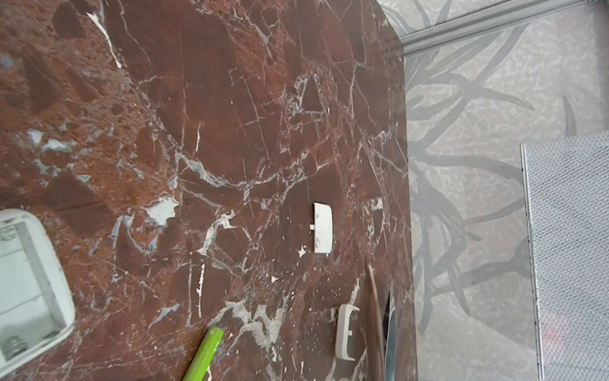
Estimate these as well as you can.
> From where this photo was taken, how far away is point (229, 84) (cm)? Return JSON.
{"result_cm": 26.9}
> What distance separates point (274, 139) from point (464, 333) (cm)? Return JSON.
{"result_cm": 57.2}
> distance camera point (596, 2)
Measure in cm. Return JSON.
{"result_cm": 60.8}
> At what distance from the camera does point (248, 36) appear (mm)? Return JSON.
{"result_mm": 294}
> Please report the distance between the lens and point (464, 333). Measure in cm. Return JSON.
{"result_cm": 65.7}
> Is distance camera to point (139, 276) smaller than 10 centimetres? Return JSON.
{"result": false}
